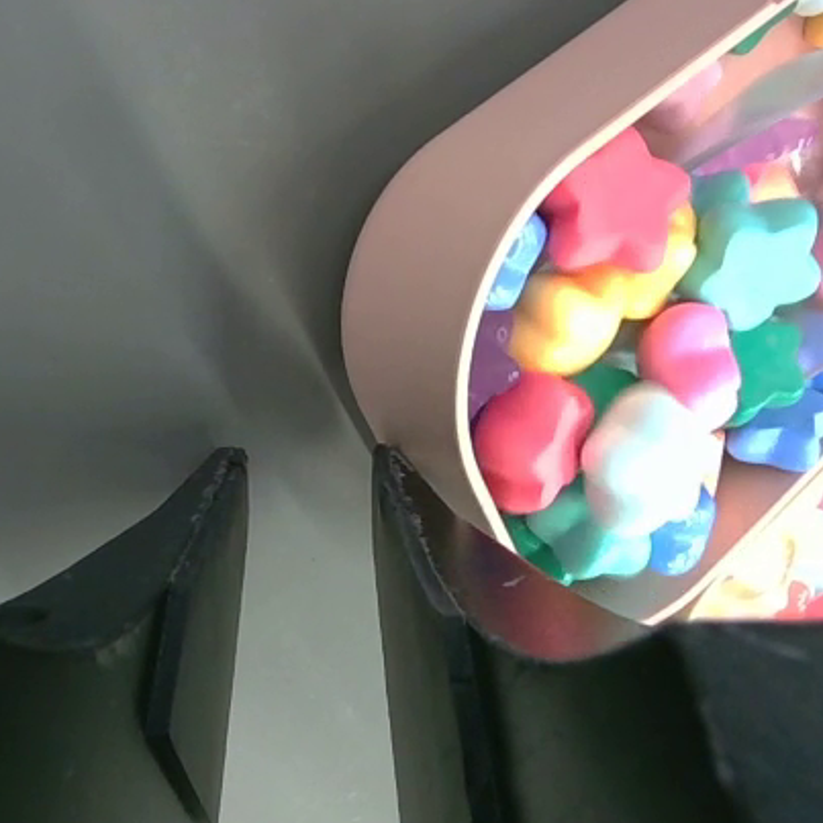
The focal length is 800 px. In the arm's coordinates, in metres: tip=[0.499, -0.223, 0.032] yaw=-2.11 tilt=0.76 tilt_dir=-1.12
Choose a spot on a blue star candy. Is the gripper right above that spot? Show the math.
Blue star candy: at (785, 436)
Going straight down, the gripper lands at: (287, 452)
Offset right in the picture ~ 0.099 m
Offset up in the picture ~ -0.001 m
Picture right, in the arm's axes = (cos(yaw), sin(yaw)) = (cos(-2.11), sin(-2.11)) = (-0.513, -0.858)
Picture up, in the arm's axes = (-sin(yaw), cos(yaw)) = (0.858, -0.513)
Move = offset right * picture right + offset up * picture up = 0.099 * (-0.513, -0.858) + (-0.001) * (0.858, -0.513) = (-0.052, -0.084) m
Goal = tip + move = (0.499, -0.223) + (-0.052, -0.084) = (0.447, -0.307) m
Distance to move = sqrt((-0.052)**2 + (-0.084)**2) = 0.099 m
Lined up (within 0.02 m)? 0.099 >= 0.02, so no
